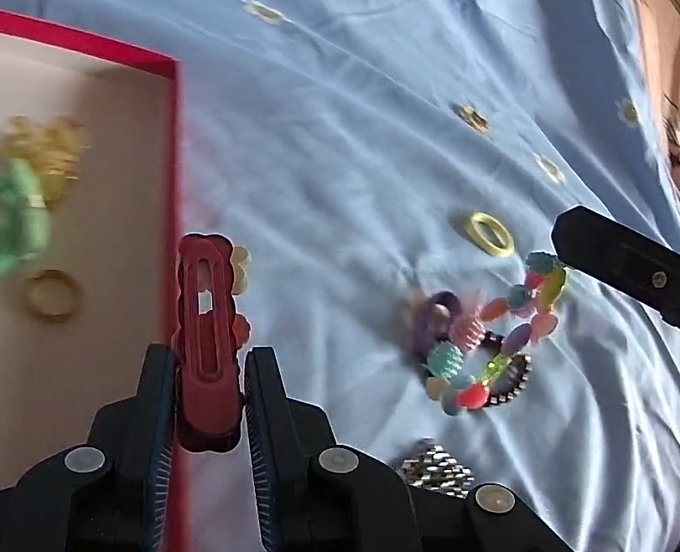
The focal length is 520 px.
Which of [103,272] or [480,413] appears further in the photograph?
[480,413]

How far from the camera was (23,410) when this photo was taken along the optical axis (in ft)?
0.484

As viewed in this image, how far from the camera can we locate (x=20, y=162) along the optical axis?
180 millimetres

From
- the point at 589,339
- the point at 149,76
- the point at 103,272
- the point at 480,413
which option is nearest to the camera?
the point at 103,272

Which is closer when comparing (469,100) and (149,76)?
(149,76)

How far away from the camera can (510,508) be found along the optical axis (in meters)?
0.074

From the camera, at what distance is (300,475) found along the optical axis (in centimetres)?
8.2

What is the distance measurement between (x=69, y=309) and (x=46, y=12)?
0.778 ft

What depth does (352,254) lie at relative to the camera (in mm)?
286

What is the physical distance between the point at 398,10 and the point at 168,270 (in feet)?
1.461

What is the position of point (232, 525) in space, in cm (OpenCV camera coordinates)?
(-3.3, 8.9, 16.5)

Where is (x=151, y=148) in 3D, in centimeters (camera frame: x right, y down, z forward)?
(-9.9, -6.8, 25.4)

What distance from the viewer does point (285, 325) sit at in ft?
0.758

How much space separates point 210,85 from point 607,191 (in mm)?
549

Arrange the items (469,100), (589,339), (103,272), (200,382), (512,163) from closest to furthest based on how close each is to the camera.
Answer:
(200,382)
(103,272)
(589,339)
(512,163)
(469,100)

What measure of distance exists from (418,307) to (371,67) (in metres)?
0.238

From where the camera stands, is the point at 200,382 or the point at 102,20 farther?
the point at 102,20

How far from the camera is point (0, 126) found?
20.8 centimetres

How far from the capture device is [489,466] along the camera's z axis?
23.3cm

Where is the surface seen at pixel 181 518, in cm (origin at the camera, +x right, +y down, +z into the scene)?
(-4.4, 7.5, 14.0)

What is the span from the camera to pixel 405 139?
376 millimetres

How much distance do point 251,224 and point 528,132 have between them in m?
0.439

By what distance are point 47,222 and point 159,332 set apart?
71 millimetres
